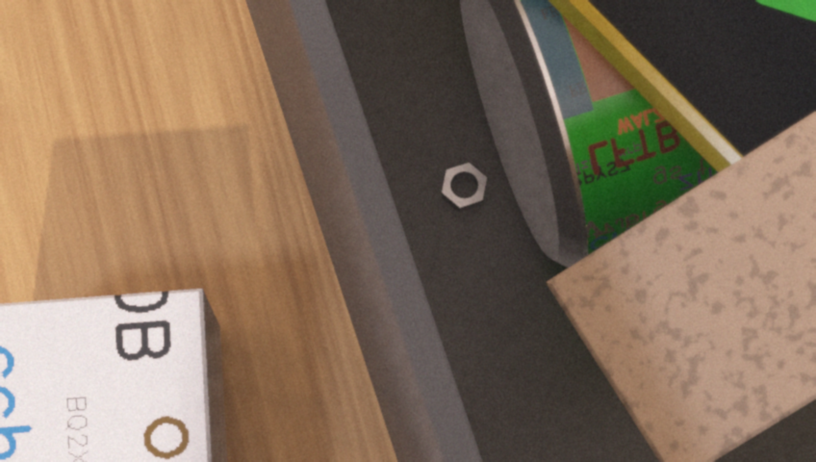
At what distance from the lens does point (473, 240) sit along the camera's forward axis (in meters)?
0.449

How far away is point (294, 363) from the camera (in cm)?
44.5

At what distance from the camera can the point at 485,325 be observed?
1.456 feet

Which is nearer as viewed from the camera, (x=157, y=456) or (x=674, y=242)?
(x=674, y=242)

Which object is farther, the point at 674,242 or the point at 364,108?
the point at 364,108

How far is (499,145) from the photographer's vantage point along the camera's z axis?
44.4 centimetres

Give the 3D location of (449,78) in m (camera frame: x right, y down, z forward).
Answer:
(0.010, -0.037, 0.459)

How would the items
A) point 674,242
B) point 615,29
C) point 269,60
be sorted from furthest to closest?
point 269,60, point 615,29, point 674,242

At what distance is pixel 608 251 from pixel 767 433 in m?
0.129

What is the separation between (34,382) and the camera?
403 mm

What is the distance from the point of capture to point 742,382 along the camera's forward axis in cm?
32.1

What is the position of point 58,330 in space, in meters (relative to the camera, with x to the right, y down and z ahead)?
(-0.074, 0.021, 0.405)

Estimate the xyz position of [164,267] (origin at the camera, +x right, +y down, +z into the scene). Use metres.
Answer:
(-0.057, 0.008, 0.451)

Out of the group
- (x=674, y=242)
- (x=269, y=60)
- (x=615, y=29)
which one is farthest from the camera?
(x=269, y=60)

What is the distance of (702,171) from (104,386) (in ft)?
0.434

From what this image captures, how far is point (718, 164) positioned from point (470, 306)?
92 millimetres

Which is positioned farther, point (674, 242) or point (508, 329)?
point (508, 329)

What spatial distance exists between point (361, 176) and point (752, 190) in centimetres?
7.7

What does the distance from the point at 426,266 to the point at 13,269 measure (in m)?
0.097

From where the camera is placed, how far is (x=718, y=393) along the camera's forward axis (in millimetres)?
322

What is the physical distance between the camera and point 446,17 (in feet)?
1.520

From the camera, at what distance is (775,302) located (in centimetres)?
32.1

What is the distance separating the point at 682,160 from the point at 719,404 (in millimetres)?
80
